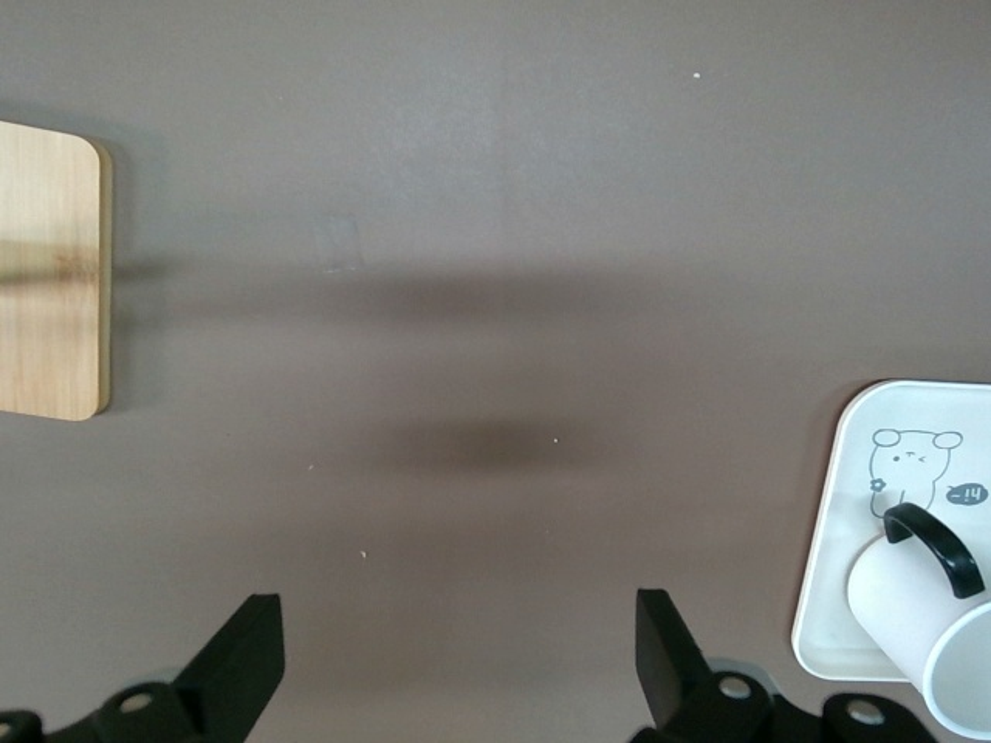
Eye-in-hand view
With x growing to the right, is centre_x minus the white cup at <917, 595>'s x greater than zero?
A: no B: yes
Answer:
A
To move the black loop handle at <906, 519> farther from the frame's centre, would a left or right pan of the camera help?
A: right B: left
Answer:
B
